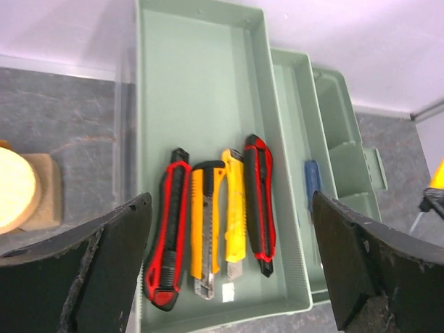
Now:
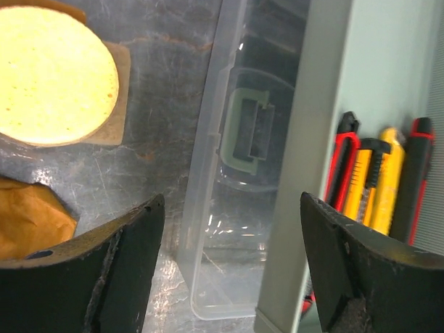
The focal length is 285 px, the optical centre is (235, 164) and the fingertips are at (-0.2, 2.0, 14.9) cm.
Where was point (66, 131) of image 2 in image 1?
out of view
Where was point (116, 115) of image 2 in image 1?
[45, 202]
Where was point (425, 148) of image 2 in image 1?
[252, 155]
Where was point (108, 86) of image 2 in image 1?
[27, 182]
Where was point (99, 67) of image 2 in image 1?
[18, 172]
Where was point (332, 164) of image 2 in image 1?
[168, 186]
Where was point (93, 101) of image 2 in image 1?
[16, 195]
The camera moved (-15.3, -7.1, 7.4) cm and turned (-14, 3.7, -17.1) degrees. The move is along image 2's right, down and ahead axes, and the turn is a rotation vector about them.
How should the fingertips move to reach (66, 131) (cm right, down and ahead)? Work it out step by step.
Match in image 1: out of view, so can't triangulate
Depth by eye ~ 22.8 cm
Right of the camera ~ -13.7 cm
Down from the camera ~ -2.6 cm
Offset = (right, down, depth) - fingertips = (-13.7, -2.6, 22.8) - (-0.2, 2.0, 14.9) = (-13.5, -4.6, 7.9) cm
Would the fingertips close on that exact spot? no
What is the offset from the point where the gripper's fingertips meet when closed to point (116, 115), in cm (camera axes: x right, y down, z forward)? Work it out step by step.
Match in image 1: (45, 202)
Lens distortion: small
Corrected for the turn = (45, 202) rotated by (14, -3.7, 17.1) degrees = (20, 68)
Disparity in x = 20 - 116 = -96 px
Pixels from centre = 20 - 235 = -215 px
Depth = (focal length * move right - pixels from centre * move ahead) / disparity = (285 * (-15.3) - (-215) * 7.4) / (-96) = (-4360.5 - (-1591)) / (-96) = -2769.5 / (-96) = 28.8 cm
Right of the camera = (x - centre x) * depth / focal length = (116 - 235) * 28.8 / 285 = -12.0 cm
Down from the camera = (y - centre y) * depth / focal length = (115 - 164) * 28.8 / 285 = -5.0 cm
Offset = (right, down, depth) - fingertips = (-12.0, -5.0, 28.8) - (-0.2, 2.0, 14.9) = (-11.8, -7.0, 13.9) cm
Would the fingertips close on that exact spot? no
